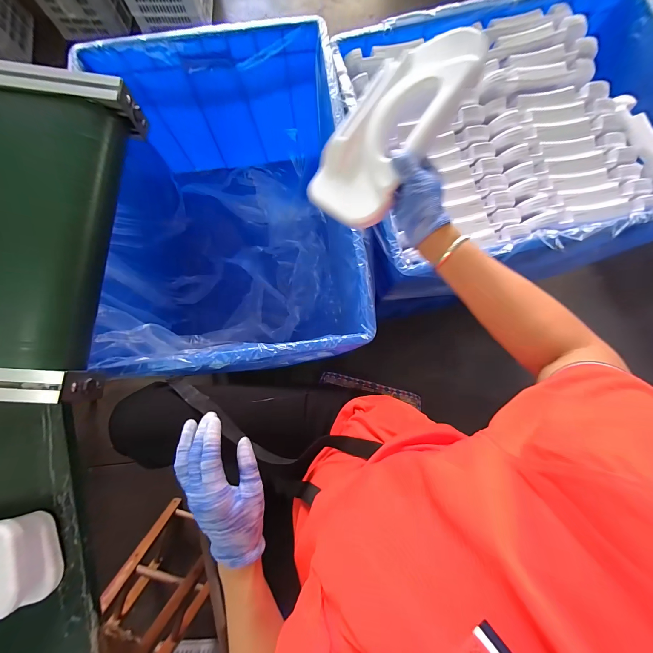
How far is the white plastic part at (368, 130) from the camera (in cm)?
36.4
